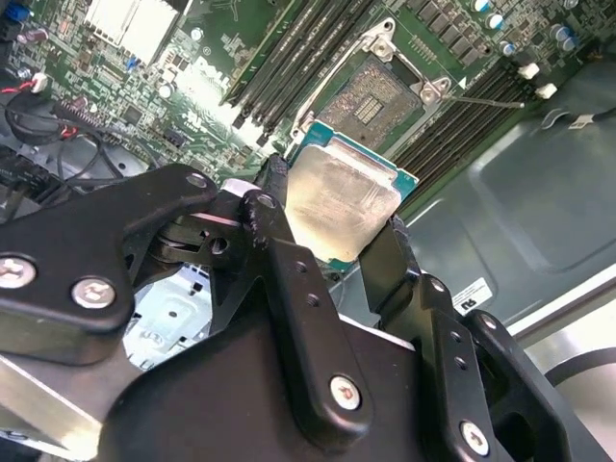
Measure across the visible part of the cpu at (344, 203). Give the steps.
Physical span ≈ 4.2 cm
Edges: (288, 170), (382, 226)
Span in pixels = √((382 − 288)² + (226 − 170)²) = 109 px
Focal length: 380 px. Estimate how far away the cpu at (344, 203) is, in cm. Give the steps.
Distance from the camera = focal length × physical span ÷ span in pixels = 380 × 4.2 ÷ 109 = 14.6 cm
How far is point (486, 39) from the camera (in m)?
0.246
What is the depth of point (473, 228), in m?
0.259
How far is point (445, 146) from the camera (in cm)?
28.7
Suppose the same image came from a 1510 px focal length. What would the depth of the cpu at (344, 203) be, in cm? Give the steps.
Distance from the camera = focal length × physical span ÷ span in pixels = 1510 × 4.2 ÷ 109 = 58.2 cm
